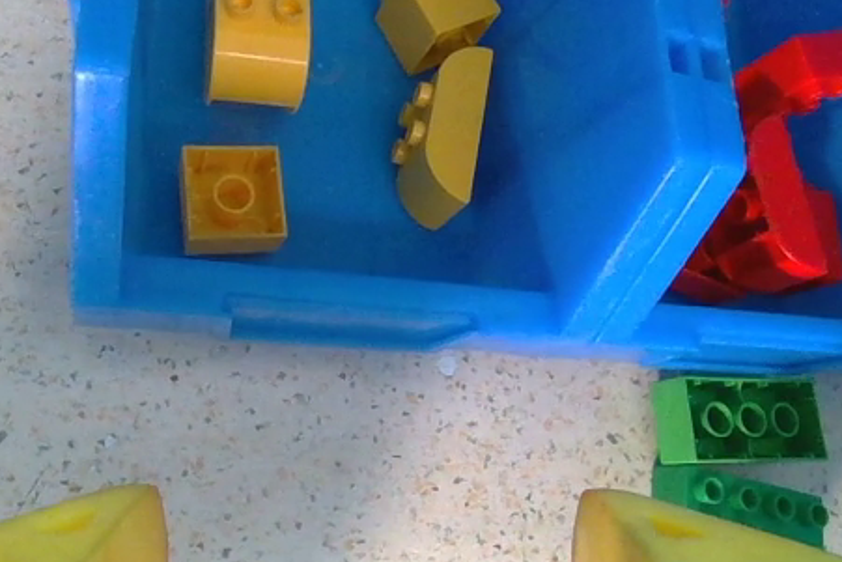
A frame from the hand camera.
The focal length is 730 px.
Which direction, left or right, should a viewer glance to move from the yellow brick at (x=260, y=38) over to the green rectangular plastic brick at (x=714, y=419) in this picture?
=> right
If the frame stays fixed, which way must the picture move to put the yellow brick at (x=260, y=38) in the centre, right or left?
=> right
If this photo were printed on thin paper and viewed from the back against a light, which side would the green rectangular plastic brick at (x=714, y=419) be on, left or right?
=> left
